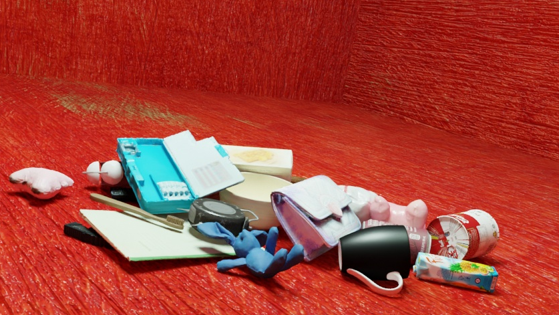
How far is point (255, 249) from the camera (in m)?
0.86
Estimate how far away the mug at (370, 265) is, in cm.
93.0
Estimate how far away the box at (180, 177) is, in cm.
110.1
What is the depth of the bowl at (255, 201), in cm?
110.6
